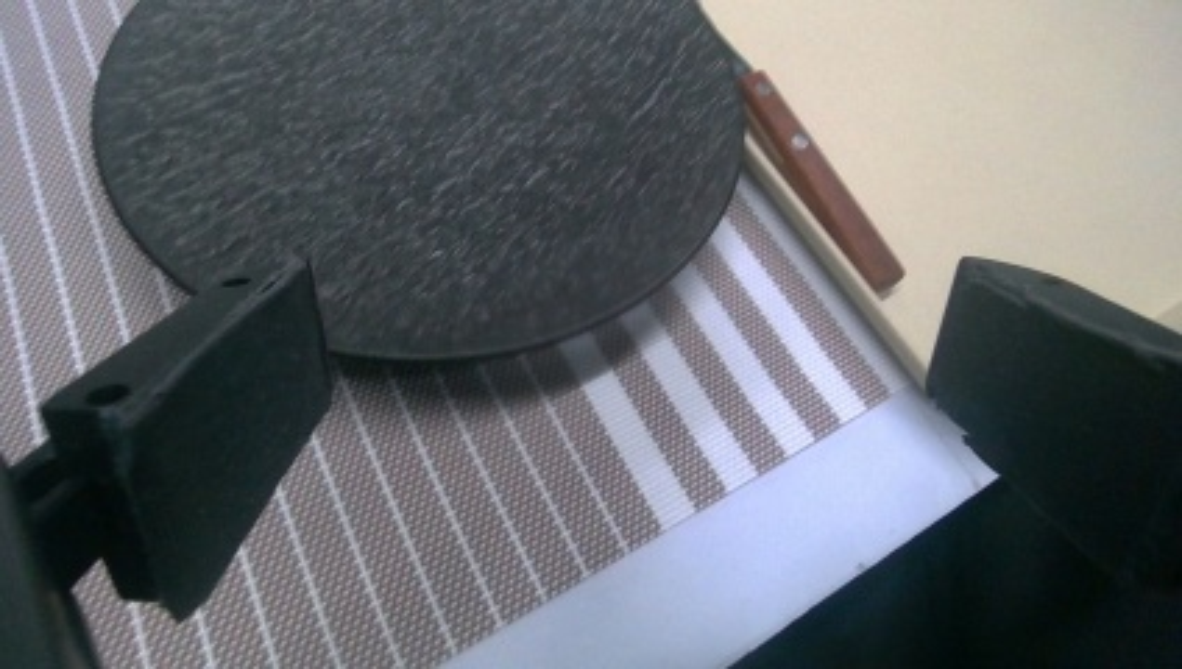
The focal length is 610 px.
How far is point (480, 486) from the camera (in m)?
0.168
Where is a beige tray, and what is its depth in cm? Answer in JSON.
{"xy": [991, 110], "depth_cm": 25.9}
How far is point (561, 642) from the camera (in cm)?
15.4
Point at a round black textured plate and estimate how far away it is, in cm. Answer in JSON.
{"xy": [478, 149], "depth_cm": 20.5}
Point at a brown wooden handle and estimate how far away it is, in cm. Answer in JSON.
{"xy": [793, 151], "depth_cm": 21.9}
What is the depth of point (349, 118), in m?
0.205
